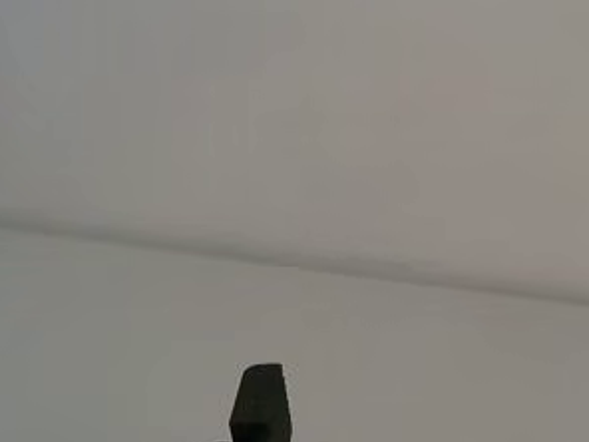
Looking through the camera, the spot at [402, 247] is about 51.3 centimeters away.
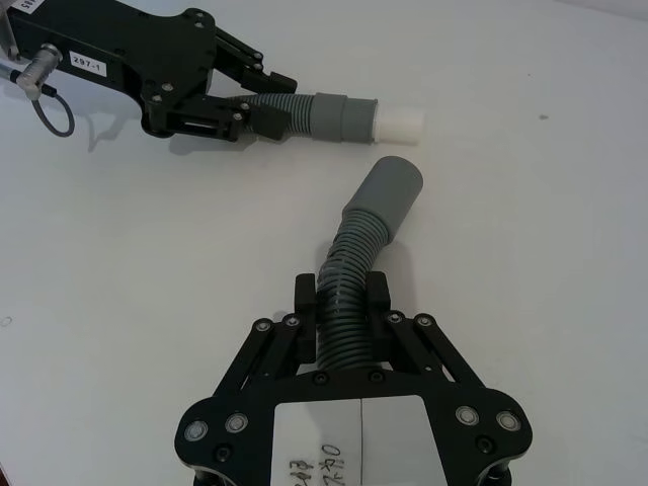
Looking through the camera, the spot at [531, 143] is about 22.2 centimeters away.
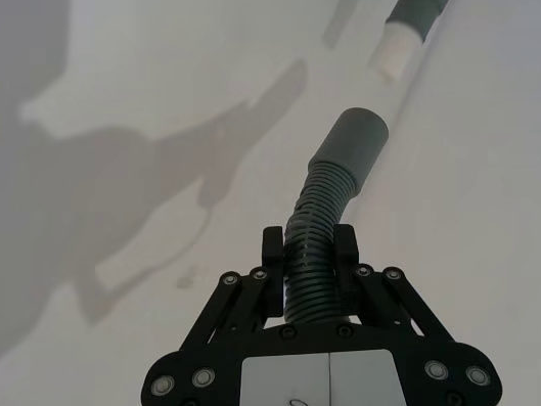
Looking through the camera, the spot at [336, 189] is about 17.9 centimeters away.
